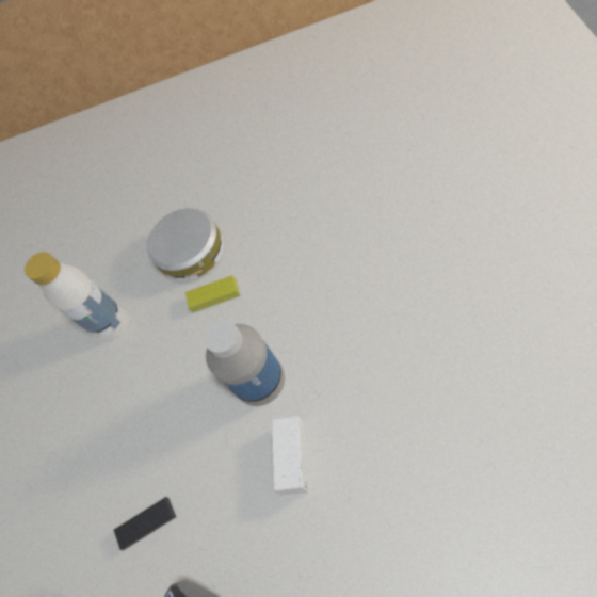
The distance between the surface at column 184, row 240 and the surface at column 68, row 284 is 5 inches.
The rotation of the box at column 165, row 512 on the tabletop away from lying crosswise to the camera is 29°.
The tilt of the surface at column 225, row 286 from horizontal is 0°.
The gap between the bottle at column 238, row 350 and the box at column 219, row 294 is 3 inches.
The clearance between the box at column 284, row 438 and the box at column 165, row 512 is 4 inches.
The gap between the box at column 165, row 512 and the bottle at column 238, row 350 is 4 inches.
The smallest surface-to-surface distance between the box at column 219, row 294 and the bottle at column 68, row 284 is 3 inches.
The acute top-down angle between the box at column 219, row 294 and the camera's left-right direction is 15°.
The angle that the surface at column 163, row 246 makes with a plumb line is 90°.
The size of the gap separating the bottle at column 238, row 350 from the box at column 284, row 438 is 1 inch.
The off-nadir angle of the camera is 31°.
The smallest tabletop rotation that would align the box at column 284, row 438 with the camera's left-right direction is 87°.
